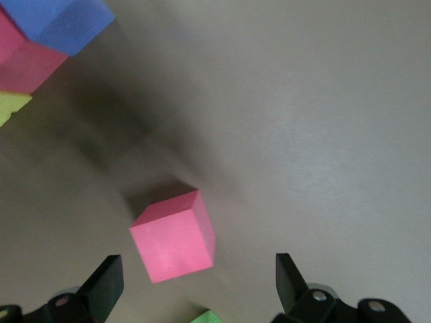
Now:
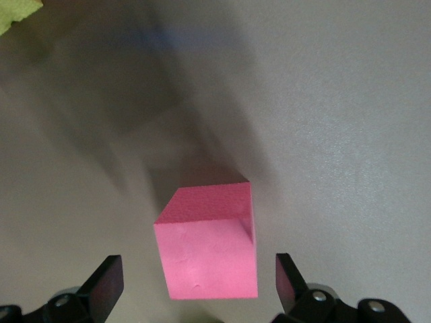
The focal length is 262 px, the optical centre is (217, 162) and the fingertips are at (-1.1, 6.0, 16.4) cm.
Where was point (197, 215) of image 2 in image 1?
[159, 216]
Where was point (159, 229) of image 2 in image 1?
[134, 231]
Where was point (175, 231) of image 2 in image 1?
[145, 230]
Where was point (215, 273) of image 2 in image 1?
[179, 255]
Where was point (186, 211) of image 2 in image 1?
[152, 215]
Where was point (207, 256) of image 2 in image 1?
[170, 243]
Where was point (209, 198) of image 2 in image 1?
[168, 205]
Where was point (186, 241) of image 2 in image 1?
[154, 235]
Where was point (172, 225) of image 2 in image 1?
[142, 226]
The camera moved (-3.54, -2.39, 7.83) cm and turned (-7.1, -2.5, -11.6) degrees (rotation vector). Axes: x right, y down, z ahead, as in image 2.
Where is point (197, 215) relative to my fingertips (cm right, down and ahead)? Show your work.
In image 1: (159, 216)
Lens distortion: small
Corrected for the turn = (159, 216) rotated by (7.1, 2.5, 11.6) degrees = (165, 171)
Shift in y = 171 - 215 = -44 px
Pixels from centre = 171 - 162 = 9 px
Depth = (focal length * move down - pixels from centre * move ahead) / shift = (262 * (-2.39) - 9 * 7.83) / (-44) = (-626.18 - 70.47) / (-44) = -696.65 / (-44) = 15.8 cm
Right of the camera = (x - centre x) * depth / focal length = (197 - 217) * 15.8 / 262 = -1.2 cm
Down from the camera = (y - centre y) * depth / focal length = (215 - 162) * 15.8 / 262 = 3.2 cm
Offset = (right, down, depth) - fingertips = (-1.2, 3.2, 15.8) - (-1.1, 6.0, 16.4) = (-0.1, -2.8, -0.6) cm
Is that point where the fingertips would close? no
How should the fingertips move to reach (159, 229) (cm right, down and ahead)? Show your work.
In image 1: (134, 231)
Lens distortion: small
Corrected for the turn = (134, 231) rotated by (7.1, 2.5, 11.6) degrees = (139, 181)
Shift in y = 181 - 229 = -48 px
Pixels from centre = 181 - 162 = 19 px
Depth = (focal length * move down - pixels from centre * move ahead) / shift = (262 * (-2.39) - 19 * 7.83) / (-48) = (-626.18 - 148.77) / (-48) = -774.95 / (-48) = 16.1 cm
Right of the camera = (x - centre x) * depth / focal length = (159 - 217) * 16.1 / 262 = -3.6 cm
Down from the camera = (y - centre y) * depth / focal length = (229 - 162) * 16.1 / 262 = 4.1 cm
Offset = (right, down, depth) - fingertips = (-3.6, 4.1, 16.1) - (-1.1, 6.0, 16.4) = (-2.5, -1.9, -0.3) cm
Is that point where the fingertips would close? no
